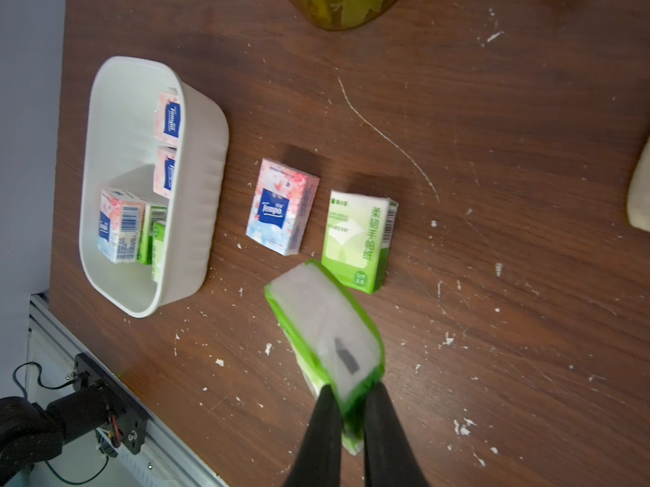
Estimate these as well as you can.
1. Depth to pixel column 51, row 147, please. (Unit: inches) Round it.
~22 in
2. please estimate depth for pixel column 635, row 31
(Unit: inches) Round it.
~6 in
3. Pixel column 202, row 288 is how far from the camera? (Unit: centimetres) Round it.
~35 cm
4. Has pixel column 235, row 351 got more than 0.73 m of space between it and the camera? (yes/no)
No
